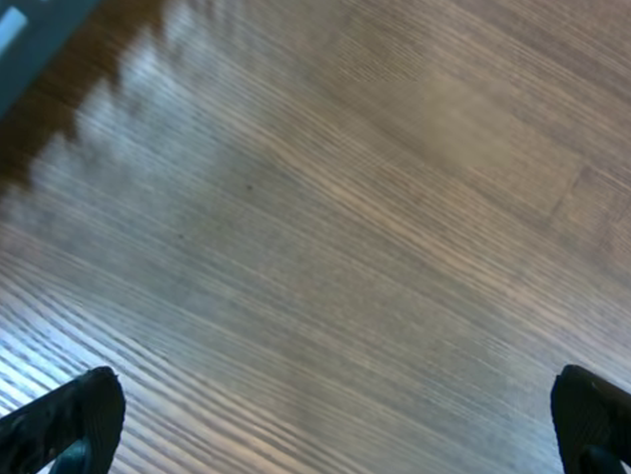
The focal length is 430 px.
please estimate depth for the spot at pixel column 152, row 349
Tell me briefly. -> The depth is 242 millimeters.
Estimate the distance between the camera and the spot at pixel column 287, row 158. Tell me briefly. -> Its depth is about 247 millimeters.
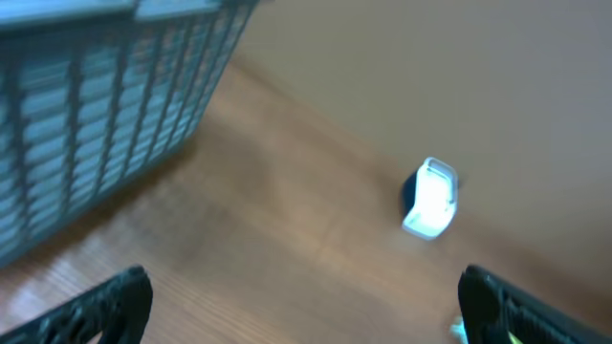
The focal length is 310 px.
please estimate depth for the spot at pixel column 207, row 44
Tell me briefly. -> The depth is 306 millimeters.
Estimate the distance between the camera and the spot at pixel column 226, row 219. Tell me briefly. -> Its depth is about 446 millimeters.
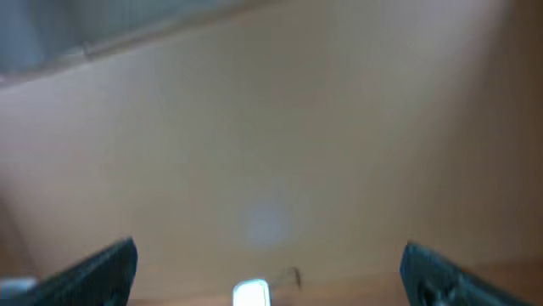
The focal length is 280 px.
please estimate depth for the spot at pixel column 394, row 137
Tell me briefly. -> The depth is 621 millimeters.
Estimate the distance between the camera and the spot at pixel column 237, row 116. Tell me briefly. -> Its depth is about 636 millimeters.
